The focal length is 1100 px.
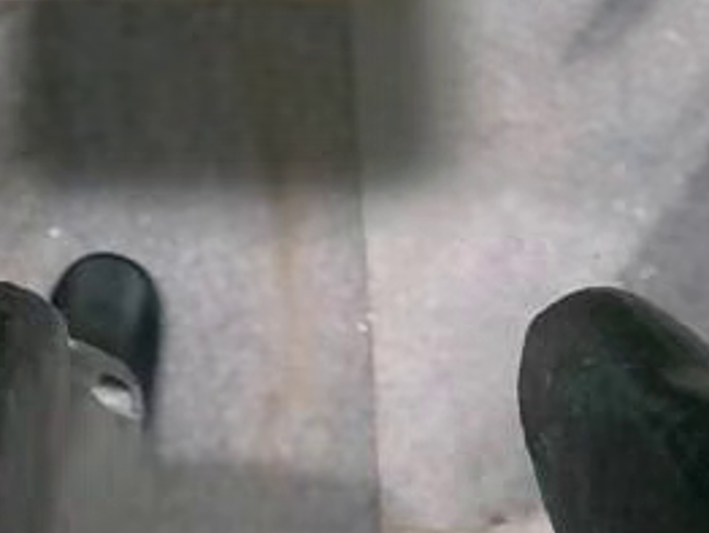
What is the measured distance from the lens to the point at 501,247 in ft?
2.210

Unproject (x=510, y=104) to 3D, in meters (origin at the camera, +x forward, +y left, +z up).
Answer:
(0.677, -0.091, 0.099)

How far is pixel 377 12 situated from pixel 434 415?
0.246 metres

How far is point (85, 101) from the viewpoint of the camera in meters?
0.635

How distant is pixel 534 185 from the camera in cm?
67.8

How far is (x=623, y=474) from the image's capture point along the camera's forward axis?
8.4 centimetres

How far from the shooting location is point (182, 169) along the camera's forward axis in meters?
0.643

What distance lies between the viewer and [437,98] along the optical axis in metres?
0.669

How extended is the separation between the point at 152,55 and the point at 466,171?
7.95 inches

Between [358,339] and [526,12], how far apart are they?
0.224 m

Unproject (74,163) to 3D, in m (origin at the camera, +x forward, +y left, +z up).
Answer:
(0.633, 0.168, 0.062)

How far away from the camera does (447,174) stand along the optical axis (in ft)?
2.195

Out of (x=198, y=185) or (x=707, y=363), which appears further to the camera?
(x=198, y=185)

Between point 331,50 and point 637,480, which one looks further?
point 331,50

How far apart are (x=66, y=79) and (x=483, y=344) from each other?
0.297m

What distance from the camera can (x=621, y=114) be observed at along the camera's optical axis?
68.9cm

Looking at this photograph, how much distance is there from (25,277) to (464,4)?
312 millimetres

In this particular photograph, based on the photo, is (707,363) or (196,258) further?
(196,258)

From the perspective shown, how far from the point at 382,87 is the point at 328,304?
13.5 centimetres

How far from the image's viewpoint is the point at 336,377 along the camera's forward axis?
655mm

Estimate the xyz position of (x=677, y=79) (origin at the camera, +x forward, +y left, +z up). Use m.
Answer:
(0.695, -0.194, 0.114)
